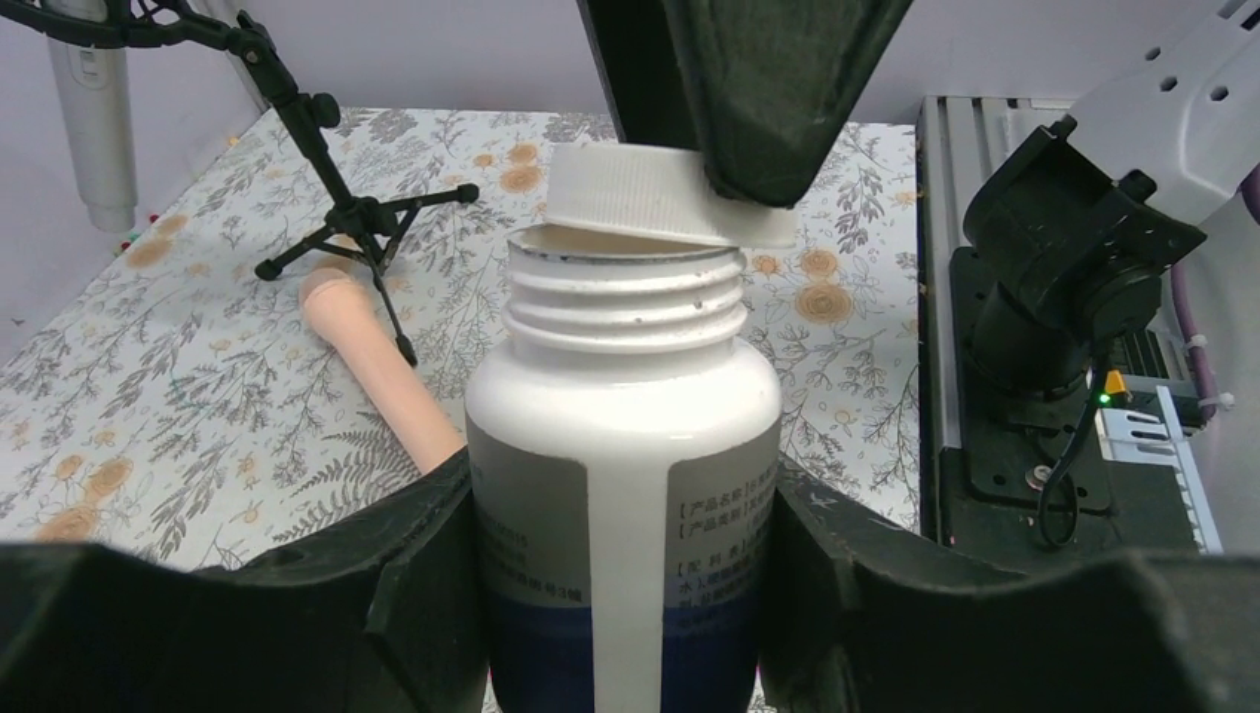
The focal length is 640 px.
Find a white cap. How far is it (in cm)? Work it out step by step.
Position in the image: (627, 189)
Opposite edges: (668, 239), (679, 150)
Size in the image = √((679 − 668)² + (239 − 150)²) = 90 px
True size ≈ 1.1 cm
Depth = focal length × true size ÷ size in the image = 640 × 1.1 ÷ 90 = 7.8 cm
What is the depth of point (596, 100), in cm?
67.8
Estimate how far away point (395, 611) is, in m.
0.074
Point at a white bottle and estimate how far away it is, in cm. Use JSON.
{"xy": [623, 397], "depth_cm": 8.2}
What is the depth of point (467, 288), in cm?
50.9
